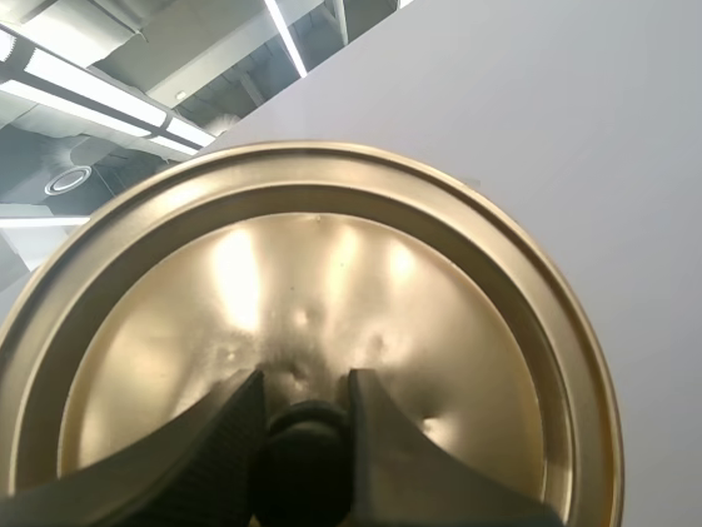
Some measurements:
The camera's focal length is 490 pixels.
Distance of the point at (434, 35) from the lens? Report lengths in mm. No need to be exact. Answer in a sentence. The point at (434, 35) sits 512 mm from the camera.
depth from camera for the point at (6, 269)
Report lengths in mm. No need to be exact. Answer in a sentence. The camera sees the point at (6, 269) at a depth of 2232 mm.
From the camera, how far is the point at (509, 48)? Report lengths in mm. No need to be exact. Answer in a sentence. The camera depth at the point at (509, 48) is 488 mm.
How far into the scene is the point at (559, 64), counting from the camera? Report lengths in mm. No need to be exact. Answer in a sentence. In this image, the depth of the point at (559, 64) is roughly 471 mm.
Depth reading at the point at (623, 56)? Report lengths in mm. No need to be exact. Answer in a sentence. From the lens, the point at (623, 56) is about 459 mm away.
